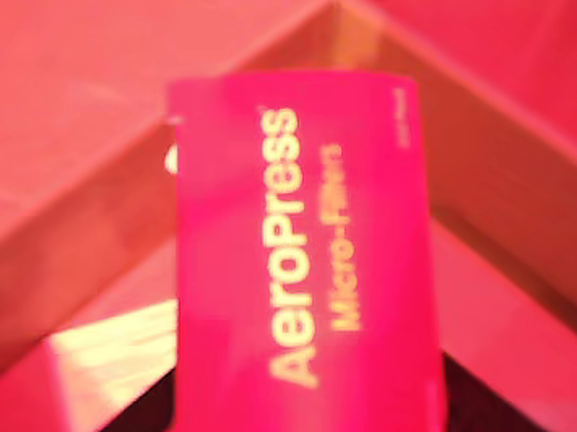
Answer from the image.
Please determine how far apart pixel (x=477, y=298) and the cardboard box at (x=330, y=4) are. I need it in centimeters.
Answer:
11.1 centimeters
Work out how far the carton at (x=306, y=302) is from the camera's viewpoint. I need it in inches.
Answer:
3.5 inches
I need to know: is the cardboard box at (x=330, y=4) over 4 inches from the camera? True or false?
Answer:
true
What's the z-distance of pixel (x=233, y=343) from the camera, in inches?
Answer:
3.5 inches
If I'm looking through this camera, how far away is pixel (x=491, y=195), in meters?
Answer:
0.242 meters
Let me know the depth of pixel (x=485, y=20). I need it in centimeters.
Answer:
32.0 centimeters
